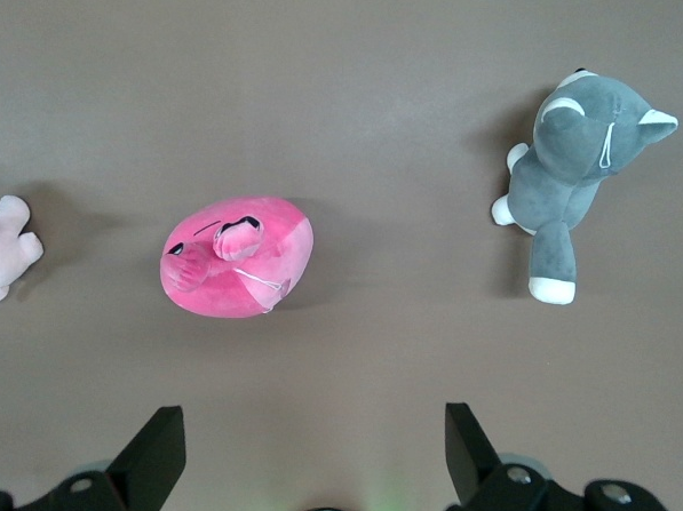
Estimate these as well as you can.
As far as I can tell, the surface at (532,197) is 527 mm from the camera.
The surface at (168,330) has a depth from the camera of 644 mm.
The distance from the camera to the surface at (63,233) is 618 mm.
Along the camera's viewing axis, the surface at (485,431) is 668 mm out.
